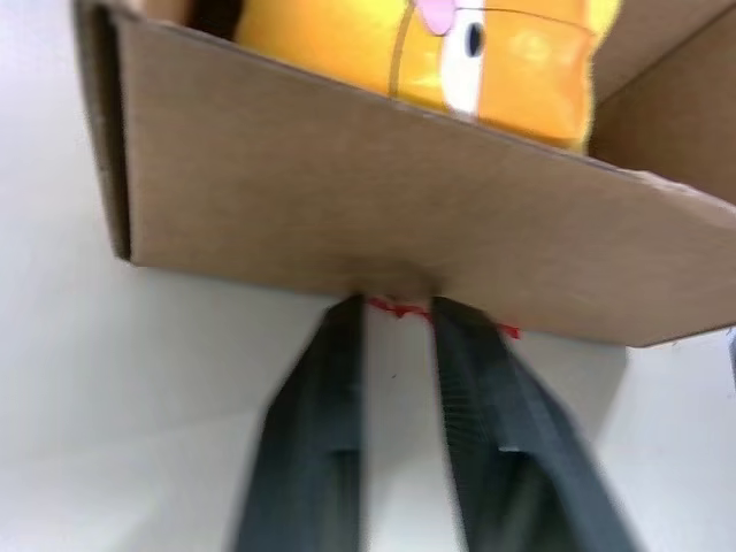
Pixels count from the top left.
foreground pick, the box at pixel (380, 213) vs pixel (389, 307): box at pixel (380, 213)
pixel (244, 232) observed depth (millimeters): 77
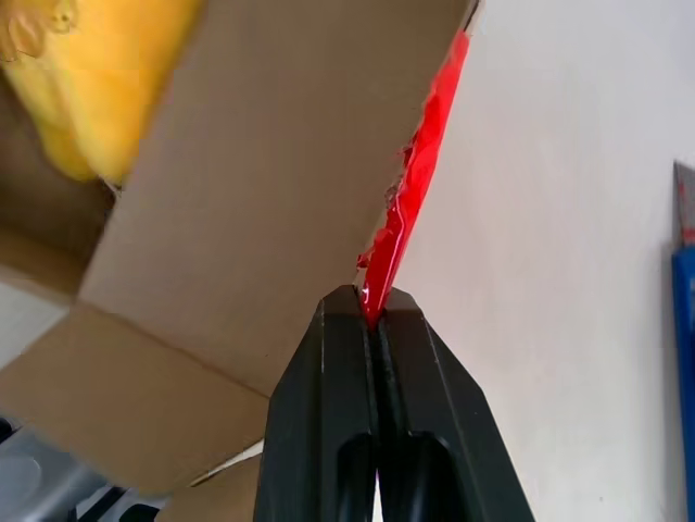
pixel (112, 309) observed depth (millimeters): 148
